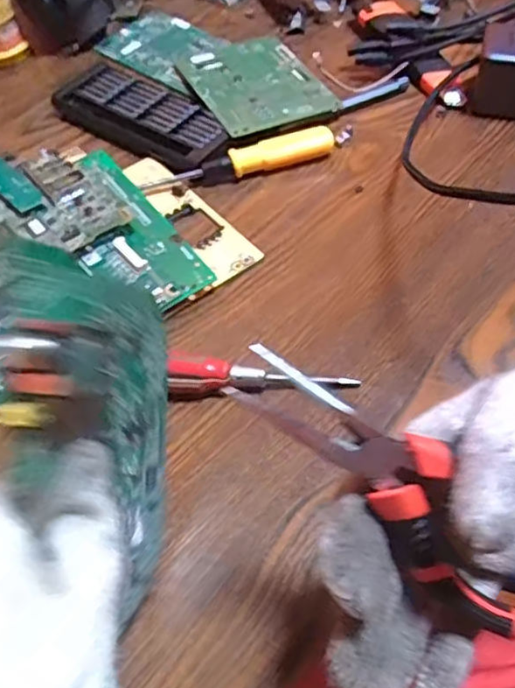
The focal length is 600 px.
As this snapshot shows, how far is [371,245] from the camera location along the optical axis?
438 mm

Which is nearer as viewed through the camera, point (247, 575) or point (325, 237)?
point (247, 575)

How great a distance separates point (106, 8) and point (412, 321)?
418 mm

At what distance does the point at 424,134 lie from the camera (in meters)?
0.50

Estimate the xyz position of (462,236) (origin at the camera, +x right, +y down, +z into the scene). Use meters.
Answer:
(0.149, -0.076, 0.431)

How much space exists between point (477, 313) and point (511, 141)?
0.565ft

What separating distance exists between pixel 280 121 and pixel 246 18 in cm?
17.2

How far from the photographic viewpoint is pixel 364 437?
0.21 m

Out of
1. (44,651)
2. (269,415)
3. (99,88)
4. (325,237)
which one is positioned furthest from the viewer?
(99,88)

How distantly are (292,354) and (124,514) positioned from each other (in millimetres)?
160

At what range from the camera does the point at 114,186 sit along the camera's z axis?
1.552 feet

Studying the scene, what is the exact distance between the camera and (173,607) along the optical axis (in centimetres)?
30.1

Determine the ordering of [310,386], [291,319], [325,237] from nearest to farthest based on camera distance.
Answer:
[310,386] < [291,319] < [325,237]

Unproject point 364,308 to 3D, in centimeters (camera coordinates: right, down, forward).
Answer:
(7.3, -2.3, 40.7)

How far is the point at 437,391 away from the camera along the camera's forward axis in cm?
35.7

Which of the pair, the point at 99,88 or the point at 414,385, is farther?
the point at 99,88

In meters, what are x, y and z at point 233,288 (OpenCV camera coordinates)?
(-0.013, -0.036, 0.428)

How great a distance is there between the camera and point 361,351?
15.21 inches

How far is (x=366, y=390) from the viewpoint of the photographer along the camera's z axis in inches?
14.45

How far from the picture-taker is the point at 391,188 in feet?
1.53

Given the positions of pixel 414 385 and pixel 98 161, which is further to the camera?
pixel 98 161

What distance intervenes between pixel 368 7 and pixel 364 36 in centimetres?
2.3

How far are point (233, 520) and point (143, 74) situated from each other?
41.3 centimetres
